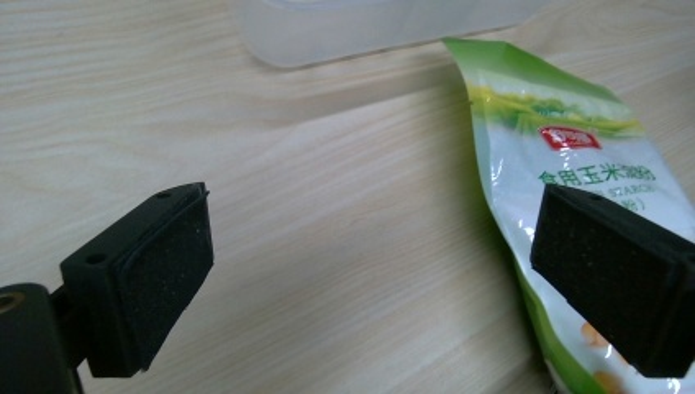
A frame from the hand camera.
(1) Would you say the point at 585,69 is behind the point at 513,375, depth-wise, from the camera's view? Reply YES or NO.
Solution: YES
(2) Which would the camera see as farther away: the point at 213,366 or the point at 522,274?
Solution: point at 522,274
(3) depth from camera for the point at 659,316
Report lengths in centimetres. Number only.
Solution: 6.4
(4) Say the depth of the point at 320,176. Report lengths in centimetres. Number only.
Solution: 18.1
(5) depth from camera for the point at 227,61
Report lengths in centimetres. Number only.
Solution: 18.9
(6) How far is the point at 513,375 located from the point at 320,176 (centimetres)? Number only.
Solution: 13.5
